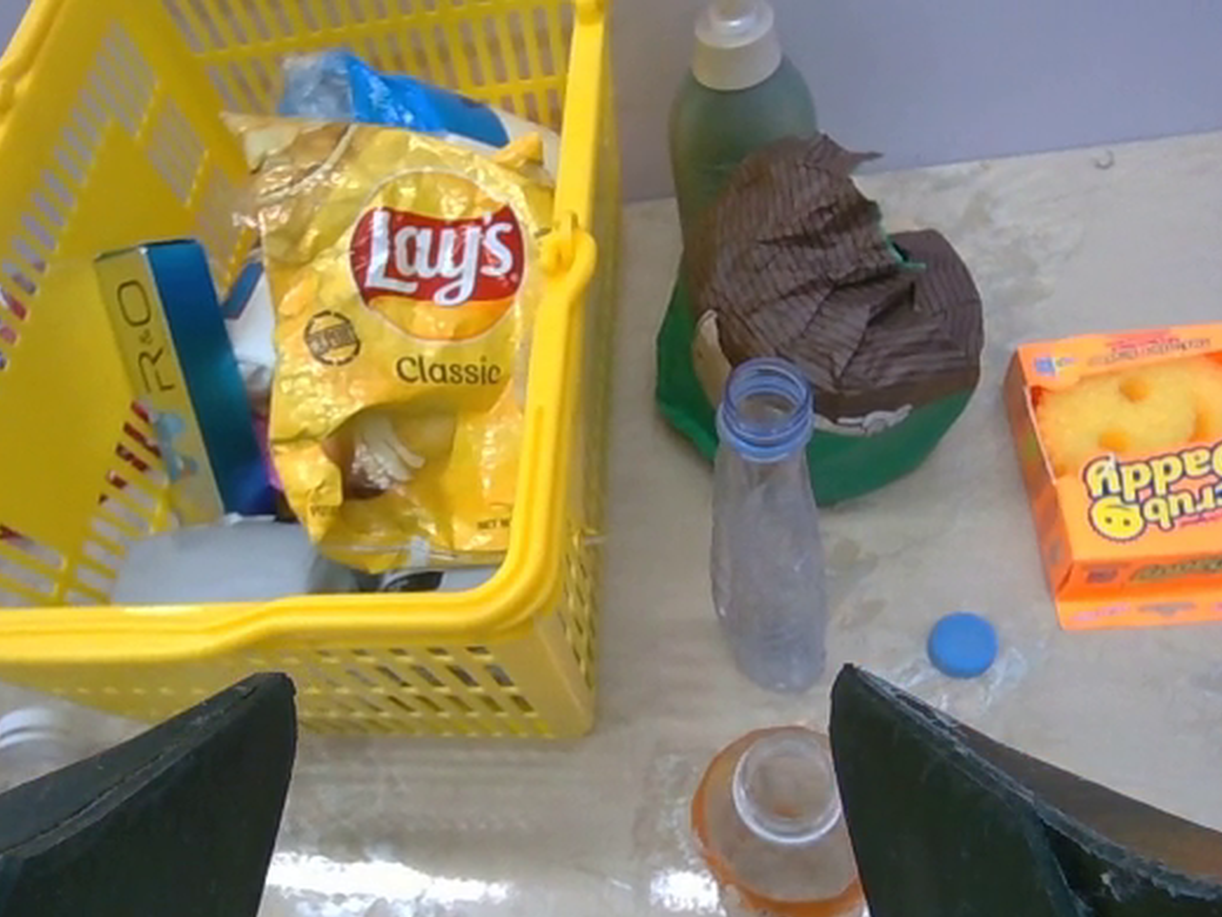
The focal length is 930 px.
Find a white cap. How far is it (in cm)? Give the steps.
Location: (739, 52)
Endpoints: (696, 45), (779, 45)
Size in the image = 779 - 696 = 83 px
Physical size ≈ 4.3 cm
Depth = focal length · physical size / size in the image = 930 · 4.3 / 83 = 48.2 cm
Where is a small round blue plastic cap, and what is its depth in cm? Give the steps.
Location: (962, 640)
Endpoints: (929, 645), (997, 645)
Size in the image = 997 - 929 = 68 px
Physical size ≈ 3.3 cm
Depth = focal length · physical size / size in the image = 930 · 3.3 / 68 = 45.1 cm
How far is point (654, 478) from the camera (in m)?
0.561
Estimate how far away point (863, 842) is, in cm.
13.2
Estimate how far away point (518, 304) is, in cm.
43.5
